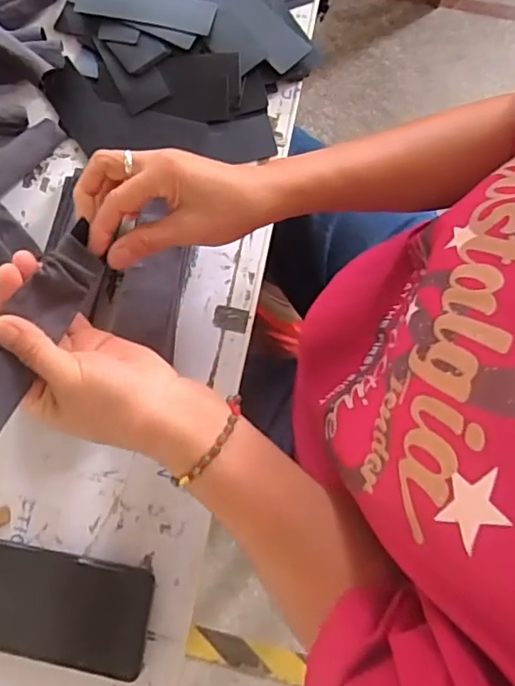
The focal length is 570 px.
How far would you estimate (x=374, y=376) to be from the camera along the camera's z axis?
1.302ft

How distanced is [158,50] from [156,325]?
0.29 meters

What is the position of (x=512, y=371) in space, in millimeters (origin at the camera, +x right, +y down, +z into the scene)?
(113, 9, 276)

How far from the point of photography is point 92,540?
0.53 metres

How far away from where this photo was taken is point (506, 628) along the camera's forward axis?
9.67 inches

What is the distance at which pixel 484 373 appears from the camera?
0.939 feet

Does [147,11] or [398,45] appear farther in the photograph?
[398,45]

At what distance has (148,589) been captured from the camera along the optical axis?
1.712ft

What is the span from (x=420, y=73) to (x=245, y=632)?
4.319 ft

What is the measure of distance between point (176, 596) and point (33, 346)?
0.28 m

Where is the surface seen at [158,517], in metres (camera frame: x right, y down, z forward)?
(-0.089, 0.145, 0.531)

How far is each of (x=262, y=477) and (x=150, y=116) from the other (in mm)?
375

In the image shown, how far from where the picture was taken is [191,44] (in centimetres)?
54.3

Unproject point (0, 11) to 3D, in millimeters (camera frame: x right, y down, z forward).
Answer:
(-282, -363, 544)

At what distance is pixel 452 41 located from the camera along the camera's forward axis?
4.563ft

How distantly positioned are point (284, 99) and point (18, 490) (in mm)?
460

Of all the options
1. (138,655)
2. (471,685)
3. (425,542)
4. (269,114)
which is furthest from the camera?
(269,114)

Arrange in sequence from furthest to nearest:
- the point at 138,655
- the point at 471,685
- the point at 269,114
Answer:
the point at 269,114 > the point at 138,655 > the point at 471,685

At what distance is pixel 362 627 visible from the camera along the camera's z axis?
353 mm

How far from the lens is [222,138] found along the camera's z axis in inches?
22.14

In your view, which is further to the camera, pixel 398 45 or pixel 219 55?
pixel 398 45

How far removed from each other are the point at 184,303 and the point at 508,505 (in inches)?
13.83

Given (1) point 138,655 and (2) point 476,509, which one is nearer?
(2) point 476,509
